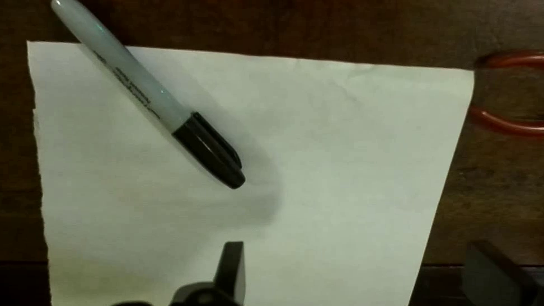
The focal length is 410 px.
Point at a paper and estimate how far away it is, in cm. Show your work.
Position in the image: (327, 185)
Edge pixels: (42, 195), (434, 217)
Apparent size = √((434 − 42)² + (217 − 195)²) = 393 px
Physical size ≈ 26.6 cm
Depth = focal length × physical size ÷ apparent size = 410 × 26.6 ÷ 393 = 27.8 cm
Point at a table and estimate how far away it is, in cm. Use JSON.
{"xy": [535, 196], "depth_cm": 27.1}
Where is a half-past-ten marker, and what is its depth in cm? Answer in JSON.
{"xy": [142, 84], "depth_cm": 22.7}
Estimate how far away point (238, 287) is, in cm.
13.2
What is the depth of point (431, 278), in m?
0.31
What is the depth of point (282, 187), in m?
0.27
